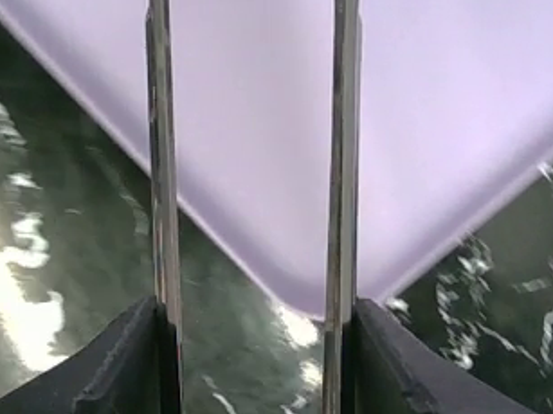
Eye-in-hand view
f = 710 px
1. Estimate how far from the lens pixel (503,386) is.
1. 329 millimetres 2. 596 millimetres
1
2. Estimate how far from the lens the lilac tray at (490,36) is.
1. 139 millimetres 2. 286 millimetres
2
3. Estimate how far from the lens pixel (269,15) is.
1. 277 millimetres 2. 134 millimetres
1
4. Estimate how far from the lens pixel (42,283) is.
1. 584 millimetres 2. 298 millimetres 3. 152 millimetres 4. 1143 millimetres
2
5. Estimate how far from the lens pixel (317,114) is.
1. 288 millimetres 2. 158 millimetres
1
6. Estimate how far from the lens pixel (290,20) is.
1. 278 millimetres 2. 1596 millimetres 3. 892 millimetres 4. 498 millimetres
1
